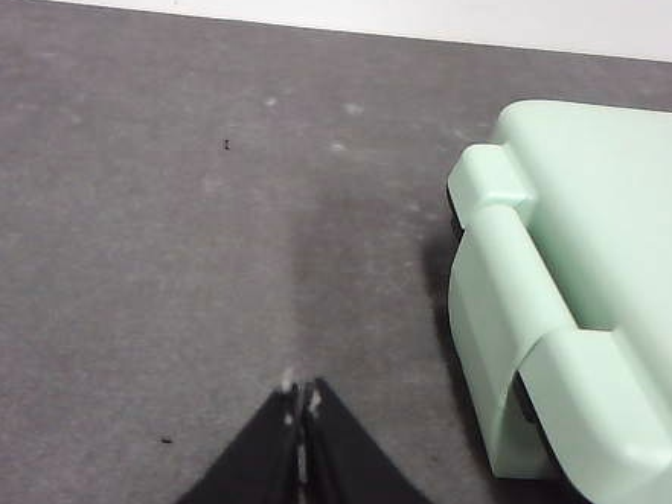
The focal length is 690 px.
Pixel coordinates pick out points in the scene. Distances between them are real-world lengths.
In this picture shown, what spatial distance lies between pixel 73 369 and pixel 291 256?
0.125m

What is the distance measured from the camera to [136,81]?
1.694ft

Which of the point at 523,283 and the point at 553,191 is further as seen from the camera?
the point at 553,191

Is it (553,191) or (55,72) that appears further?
(55,72)

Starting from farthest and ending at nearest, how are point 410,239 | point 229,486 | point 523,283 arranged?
point 410,239 → point 523,283 → point 229,486

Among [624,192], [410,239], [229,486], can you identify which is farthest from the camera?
[410,239]

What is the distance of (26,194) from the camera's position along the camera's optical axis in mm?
369

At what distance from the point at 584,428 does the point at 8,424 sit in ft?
0.634

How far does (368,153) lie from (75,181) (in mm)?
190

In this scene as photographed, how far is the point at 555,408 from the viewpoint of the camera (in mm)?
197

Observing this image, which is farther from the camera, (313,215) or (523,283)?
(313,215)

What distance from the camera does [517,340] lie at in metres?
0.225

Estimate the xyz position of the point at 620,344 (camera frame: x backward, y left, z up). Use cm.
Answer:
(-20.6, -8.2, -2.7)

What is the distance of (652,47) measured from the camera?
2.391 feet

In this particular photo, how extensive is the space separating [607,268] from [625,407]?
5.7 cm

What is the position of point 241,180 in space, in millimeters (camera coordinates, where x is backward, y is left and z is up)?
(-414, 57, 43)

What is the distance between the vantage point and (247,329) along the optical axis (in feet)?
1.005

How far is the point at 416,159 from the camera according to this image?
0.469 metres

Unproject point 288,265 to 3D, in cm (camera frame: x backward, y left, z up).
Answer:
(-35.0, 2.4, -0.7)

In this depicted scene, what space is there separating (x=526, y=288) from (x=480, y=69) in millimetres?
450

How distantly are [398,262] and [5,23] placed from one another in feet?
1.431

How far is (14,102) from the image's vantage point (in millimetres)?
459

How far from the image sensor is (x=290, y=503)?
0.107 metres
